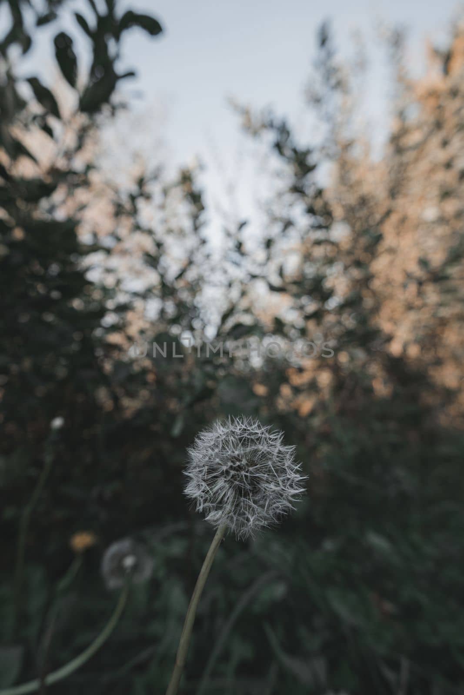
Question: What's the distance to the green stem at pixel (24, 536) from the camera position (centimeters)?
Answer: Approx. 29.5 centimeters.

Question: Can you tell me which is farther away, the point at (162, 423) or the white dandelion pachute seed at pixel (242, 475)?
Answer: The point at (162, 423).

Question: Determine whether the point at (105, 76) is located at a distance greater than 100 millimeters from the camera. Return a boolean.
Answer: True

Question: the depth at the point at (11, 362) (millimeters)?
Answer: Approx. 308 millimeters.

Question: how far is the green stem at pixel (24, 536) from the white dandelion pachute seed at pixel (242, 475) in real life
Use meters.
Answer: Approx. 0.212 meters.

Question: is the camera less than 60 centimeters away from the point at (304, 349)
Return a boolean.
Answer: True

